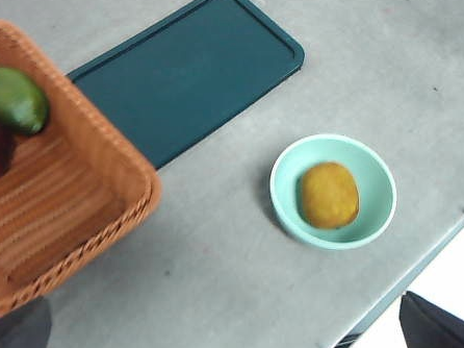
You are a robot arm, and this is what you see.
Query: Moving forward 880 mm along where it's aimed, does the hand stay short of the bowl near (279, 188)? (Y/N)
Result: N
Query: Is the bowl near (279, 188) right of the gripper or left of it?
Result: Right
Query: tool tip to the yellowish fruit near (329, 194), distance please
Use mm.
Result: 352 mm
